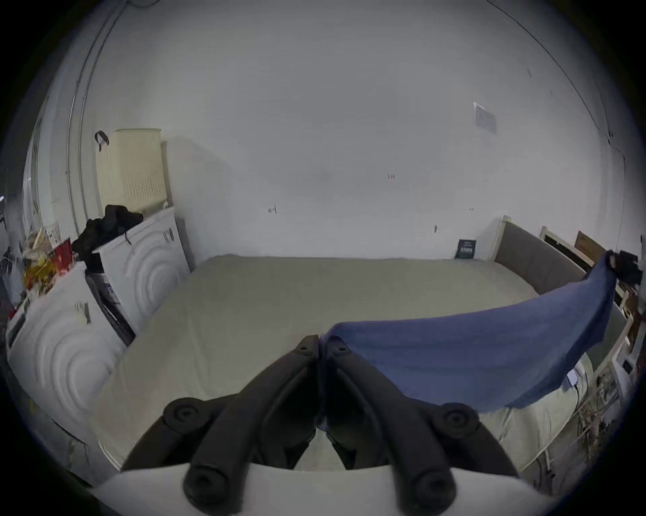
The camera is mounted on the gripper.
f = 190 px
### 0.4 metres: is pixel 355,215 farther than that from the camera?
Yes

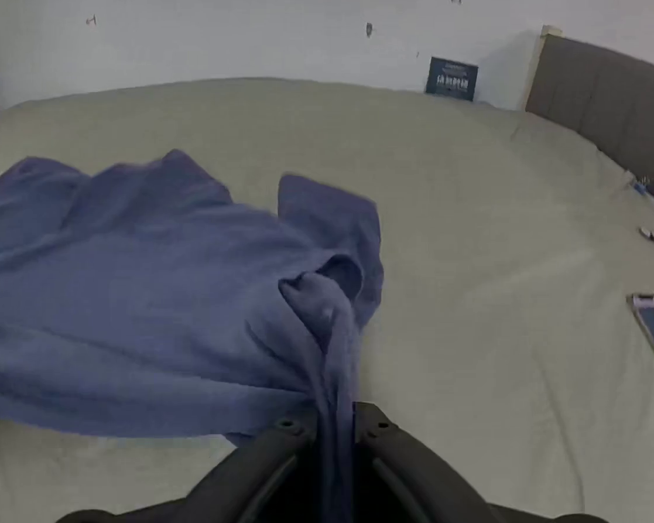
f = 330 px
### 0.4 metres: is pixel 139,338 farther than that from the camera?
No

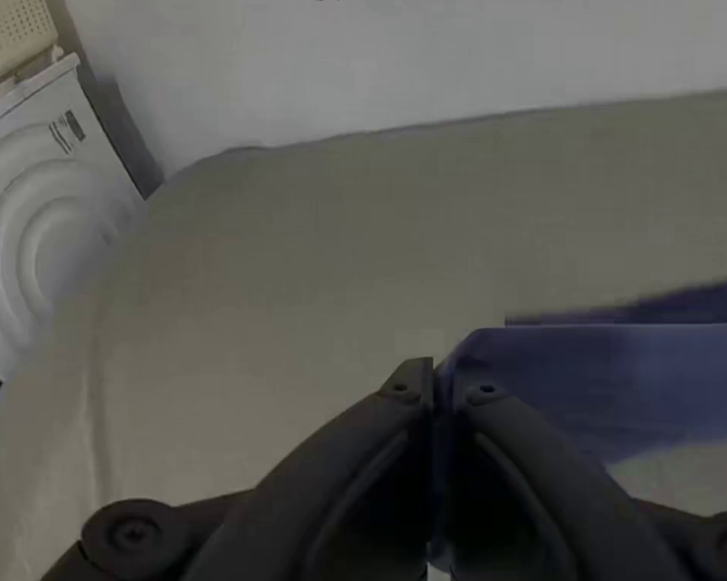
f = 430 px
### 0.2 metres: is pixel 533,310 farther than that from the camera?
Yes

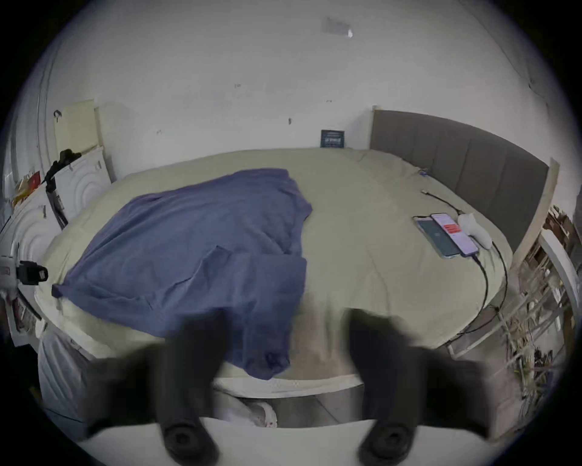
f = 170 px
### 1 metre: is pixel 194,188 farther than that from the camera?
No

